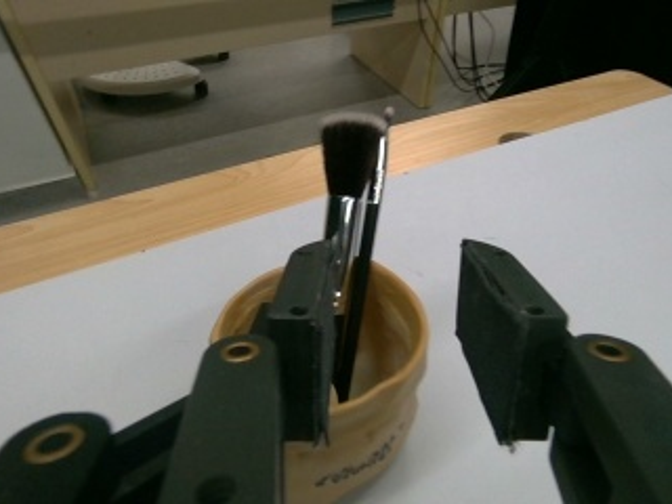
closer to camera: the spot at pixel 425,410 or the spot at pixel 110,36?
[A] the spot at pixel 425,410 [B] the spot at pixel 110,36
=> A
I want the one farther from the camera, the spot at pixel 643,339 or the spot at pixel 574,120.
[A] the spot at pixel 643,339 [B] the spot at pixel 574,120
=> B
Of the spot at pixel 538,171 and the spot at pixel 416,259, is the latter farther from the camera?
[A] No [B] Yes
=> A
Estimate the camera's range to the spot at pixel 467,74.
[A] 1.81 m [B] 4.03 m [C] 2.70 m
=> A
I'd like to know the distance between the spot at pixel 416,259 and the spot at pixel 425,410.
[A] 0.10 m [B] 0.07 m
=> A
